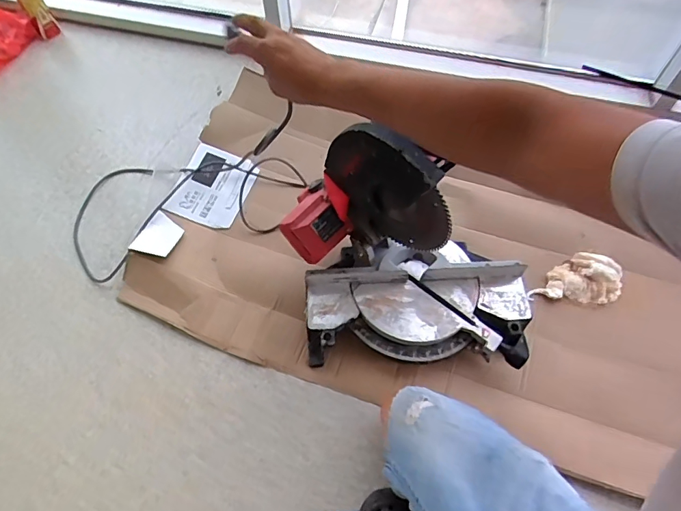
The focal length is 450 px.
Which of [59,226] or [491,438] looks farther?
[59,226]

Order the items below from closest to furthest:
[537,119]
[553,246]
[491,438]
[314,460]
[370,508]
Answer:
[537,119] → [491,438] → [370,508] → [314,460] → [553,246]

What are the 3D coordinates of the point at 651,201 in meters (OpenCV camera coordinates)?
(0.213, -0.037, 0.309)

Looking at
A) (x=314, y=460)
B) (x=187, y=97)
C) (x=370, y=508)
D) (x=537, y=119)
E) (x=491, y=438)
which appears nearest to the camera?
(x=537, y=119)

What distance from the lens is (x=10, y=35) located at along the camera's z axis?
131.1cm

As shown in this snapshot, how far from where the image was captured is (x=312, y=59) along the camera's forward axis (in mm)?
529

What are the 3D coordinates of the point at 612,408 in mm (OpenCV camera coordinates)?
(512, 288, 853)

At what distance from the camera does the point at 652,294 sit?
35.82 inches

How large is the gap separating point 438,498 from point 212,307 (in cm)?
59.1

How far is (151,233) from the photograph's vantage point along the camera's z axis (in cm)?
100.5

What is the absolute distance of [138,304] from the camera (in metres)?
0.975

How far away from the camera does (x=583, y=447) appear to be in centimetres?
78.3

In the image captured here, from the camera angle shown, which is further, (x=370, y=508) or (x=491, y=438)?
(x=370, y=508)

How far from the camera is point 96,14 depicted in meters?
1.372

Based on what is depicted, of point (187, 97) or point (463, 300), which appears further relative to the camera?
point (187, 97)

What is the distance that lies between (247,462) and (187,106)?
94.4 centimetres

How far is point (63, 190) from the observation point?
1125 millimetres

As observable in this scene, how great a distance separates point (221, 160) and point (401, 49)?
0.576 m

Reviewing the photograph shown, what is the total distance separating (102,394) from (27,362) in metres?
0.171

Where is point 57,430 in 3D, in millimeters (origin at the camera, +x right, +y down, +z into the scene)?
(-536, 331, 858)

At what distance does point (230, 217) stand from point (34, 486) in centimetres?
63.5

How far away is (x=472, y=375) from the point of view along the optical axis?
889mm

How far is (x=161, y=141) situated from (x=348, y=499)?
96.6 centimetres
